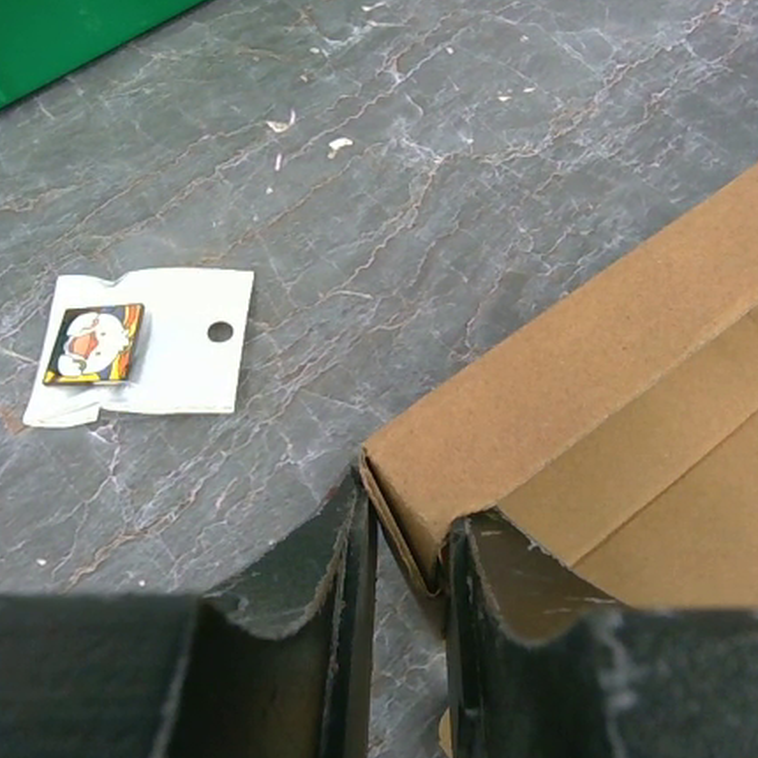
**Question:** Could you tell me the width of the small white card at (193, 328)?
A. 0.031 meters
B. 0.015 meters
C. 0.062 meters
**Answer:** C

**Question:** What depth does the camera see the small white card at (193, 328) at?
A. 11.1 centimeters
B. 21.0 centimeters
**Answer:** B

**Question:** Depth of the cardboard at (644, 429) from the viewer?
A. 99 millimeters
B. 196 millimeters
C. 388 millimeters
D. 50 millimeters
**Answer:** B

